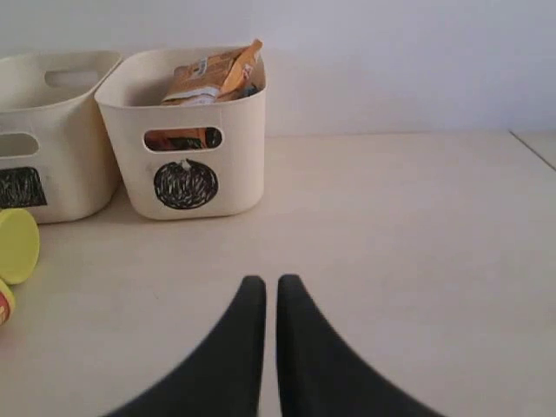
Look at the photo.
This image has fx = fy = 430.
(1) Estimate how far the surface at (383,23) lies from the surface at (295,321) in the physical scene. [meters] Return JSON.
Solution: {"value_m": 0.587}
(2) Looking at this photo, is the surface at (383,23) farther from the camera than the surface at (304,263)? Return JSON.
Solution: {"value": true}
(3) The surface at (295,321) — depth, in meters? Return JSON.
Solution: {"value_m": 0.090}
(4) Seen from the camera, which is farther off, the surface at (333,360) or the surface at (16,161)? Return JSON.
Solution: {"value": "surface at (16,161)"}
(5) How far off is the surface at (229,354) from whoever took this picture, in meters? Return JSON.
Solution: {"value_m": 0.077}
